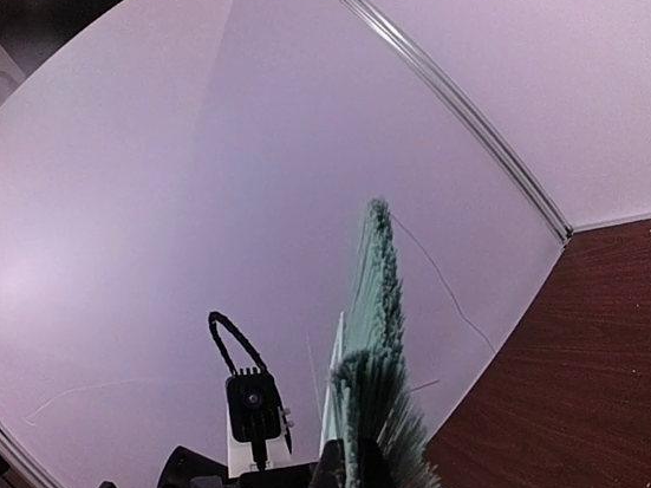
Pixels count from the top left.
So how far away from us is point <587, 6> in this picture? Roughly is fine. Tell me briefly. About 39 centimeters.
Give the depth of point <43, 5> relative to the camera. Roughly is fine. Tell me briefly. Around 159 centimeters.
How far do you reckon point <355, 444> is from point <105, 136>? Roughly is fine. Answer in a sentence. They're about 64 centimeters apart.
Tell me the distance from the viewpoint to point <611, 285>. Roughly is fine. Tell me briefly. 49 centimeters, roughly.
